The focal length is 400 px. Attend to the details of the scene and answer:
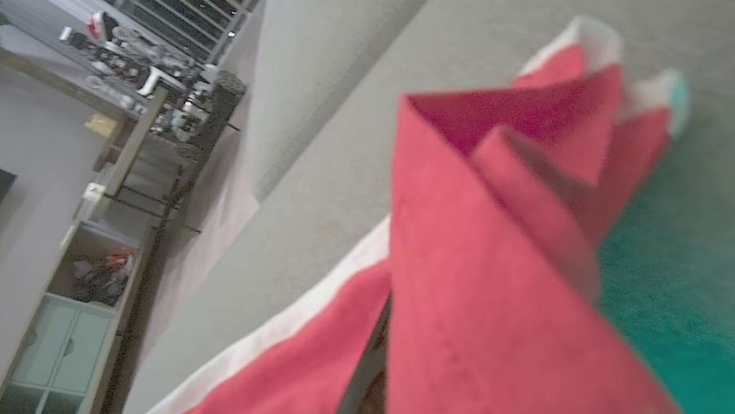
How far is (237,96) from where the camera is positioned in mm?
3063

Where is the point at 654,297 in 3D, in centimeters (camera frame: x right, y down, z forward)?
(7.1, 2.2, 8.9)

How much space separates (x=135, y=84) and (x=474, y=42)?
3.108 metres

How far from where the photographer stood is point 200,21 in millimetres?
3994

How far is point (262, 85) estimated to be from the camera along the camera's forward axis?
71.3 cm

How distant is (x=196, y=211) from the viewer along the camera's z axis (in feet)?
8.473

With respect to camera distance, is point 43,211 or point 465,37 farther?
point 43,211

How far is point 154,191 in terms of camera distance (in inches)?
127.76

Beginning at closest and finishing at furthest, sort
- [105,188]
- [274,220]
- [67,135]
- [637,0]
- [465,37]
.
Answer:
[637,0] < [465,37] < [274,220] < [105,188] < [67,135]

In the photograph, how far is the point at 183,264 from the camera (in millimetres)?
2267

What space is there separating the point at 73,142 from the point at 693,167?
379.6 centimetres

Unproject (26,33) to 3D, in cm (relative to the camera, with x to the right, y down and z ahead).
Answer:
(-254.0, -128.6, 335.8)

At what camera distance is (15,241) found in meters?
2.464

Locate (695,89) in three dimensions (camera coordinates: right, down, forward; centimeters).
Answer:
(8.9, -3.3, 10.2)

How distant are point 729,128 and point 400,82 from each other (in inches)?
7.60

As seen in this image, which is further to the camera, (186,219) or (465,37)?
(186,219)

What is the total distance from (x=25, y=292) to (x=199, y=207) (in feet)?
3.271

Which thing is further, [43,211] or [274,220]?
[43,211]

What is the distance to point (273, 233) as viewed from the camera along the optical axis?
0.317 metres

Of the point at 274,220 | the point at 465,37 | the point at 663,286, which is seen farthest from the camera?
the point at 274,220

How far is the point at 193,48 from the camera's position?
413.5cm

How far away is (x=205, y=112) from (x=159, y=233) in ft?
3.080

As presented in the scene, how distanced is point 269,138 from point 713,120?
552mm
